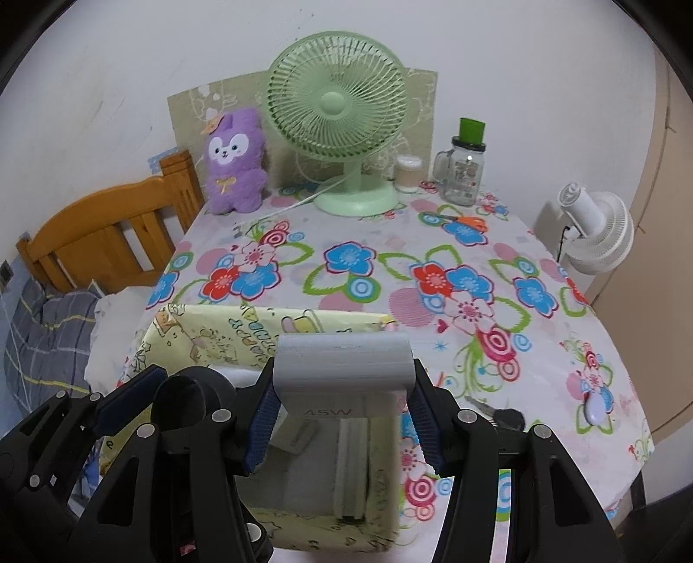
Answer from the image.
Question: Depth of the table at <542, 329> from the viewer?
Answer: 28.1cm

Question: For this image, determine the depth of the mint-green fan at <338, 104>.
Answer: 28.7cm

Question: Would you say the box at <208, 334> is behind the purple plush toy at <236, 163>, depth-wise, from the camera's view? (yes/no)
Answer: no

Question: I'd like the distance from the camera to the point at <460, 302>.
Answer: 31.9cm

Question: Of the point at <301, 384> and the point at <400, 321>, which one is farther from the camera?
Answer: the point at <400, 321>

